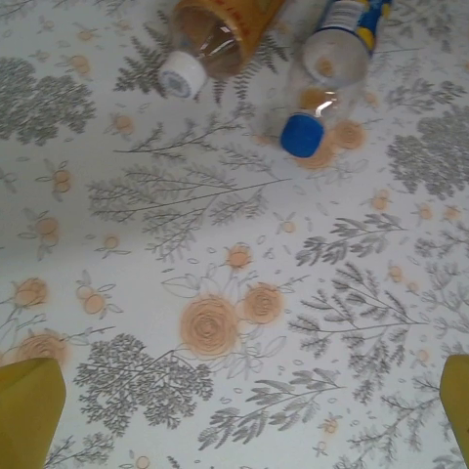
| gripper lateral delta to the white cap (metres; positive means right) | -0.046 |
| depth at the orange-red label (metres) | 0.270 |
